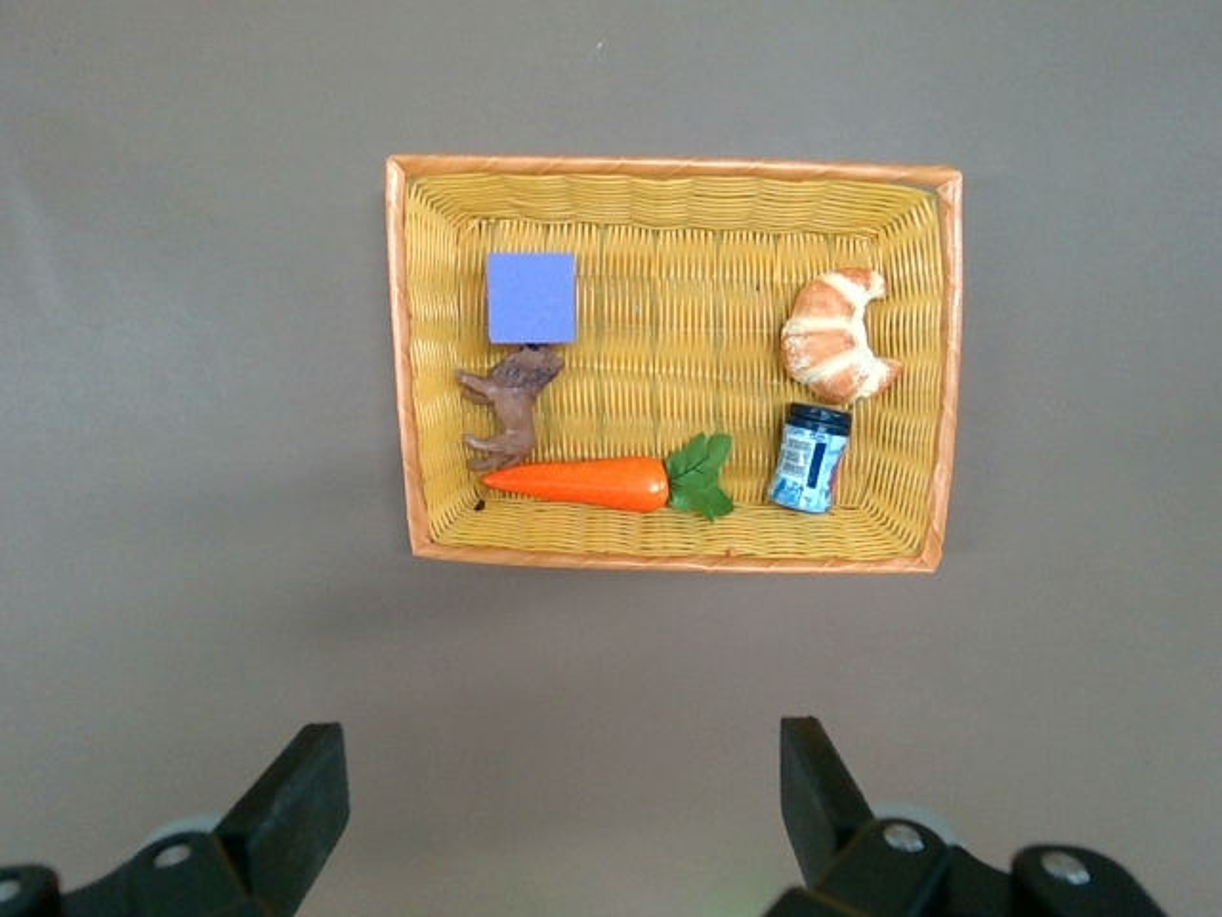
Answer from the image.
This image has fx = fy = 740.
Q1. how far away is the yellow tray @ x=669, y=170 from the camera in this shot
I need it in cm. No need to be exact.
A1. 49 centimetres.

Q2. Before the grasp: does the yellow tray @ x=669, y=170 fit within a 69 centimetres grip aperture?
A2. Yes.

